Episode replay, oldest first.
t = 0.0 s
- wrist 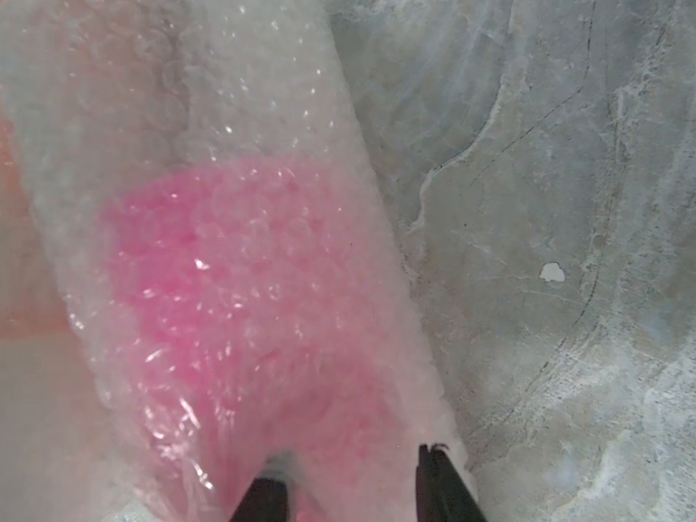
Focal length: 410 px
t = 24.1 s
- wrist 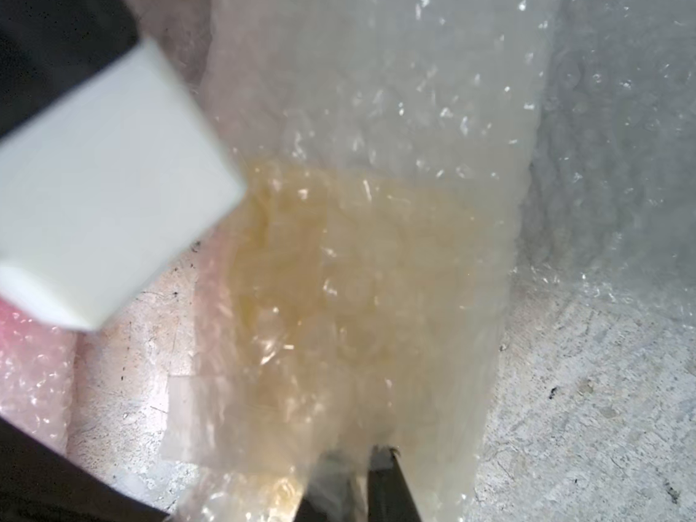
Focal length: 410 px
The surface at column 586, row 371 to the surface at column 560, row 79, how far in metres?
0.114 metres.
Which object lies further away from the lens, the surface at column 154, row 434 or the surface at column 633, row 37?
The surface at column 154, row 434.
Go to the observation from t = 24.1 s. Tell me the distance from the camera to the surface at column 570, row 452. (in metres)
0.181 metres.
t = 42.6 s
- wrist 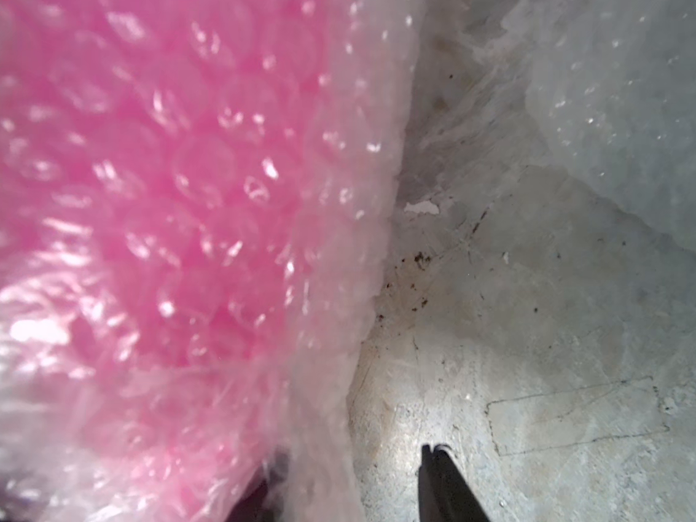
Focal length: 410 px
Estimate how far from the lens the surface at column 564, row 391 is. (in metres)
0.140 metres.
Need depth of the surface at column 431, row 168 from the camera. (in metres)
0.137 metres.
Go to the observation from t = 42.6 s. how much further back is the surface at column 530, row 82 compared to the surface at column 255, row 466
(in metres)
0.034 metres.
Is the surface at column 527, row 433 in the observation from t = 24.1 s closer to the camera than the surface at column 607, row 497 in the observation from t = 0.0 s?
Nope.
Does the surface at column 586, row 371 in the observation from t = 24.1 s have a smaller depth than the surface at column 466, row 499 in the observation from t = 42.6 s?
Nope.
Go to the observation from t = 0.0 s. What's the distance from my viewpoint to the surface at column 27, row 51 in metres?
0.121 metres.
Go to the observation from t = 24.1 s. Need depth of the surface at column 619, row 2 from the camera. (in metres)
0.164 metres.
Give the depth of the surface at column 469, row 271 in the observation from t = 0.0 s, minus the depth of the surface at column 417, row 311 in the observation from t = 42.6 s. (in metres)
0.025 metres.
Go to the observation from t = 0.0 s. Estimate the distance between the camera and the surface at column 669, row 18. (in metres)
0.161 metres.
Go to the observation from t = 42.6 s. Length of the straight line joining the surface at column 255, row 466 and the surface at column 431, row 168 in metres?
0.096 metres.
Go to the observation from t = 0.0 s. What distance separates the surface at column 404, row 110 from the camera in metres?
0.179 metres.
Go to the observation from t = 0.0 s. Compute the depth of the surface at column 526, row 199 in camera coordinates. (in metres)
0.166 metres.
